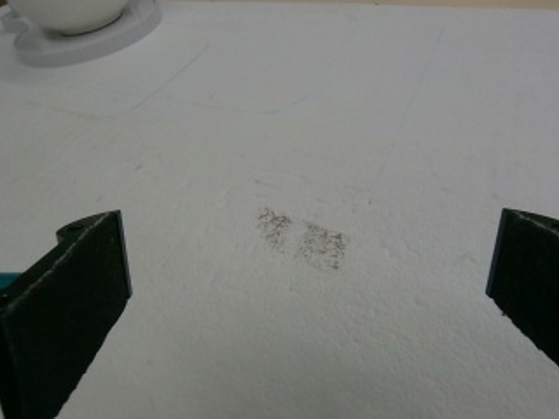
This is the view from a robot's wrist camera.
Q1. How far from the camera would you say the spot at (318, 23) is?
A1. 37.0 cm.

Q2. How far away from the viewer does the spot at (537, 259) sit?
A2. 8.0 cm.

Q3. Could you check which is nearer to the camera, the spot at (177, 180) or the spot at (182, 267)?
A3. The spot at (182, 267).

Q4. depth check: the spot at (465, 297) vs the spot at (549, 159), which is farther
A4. The spot at (549, 159).

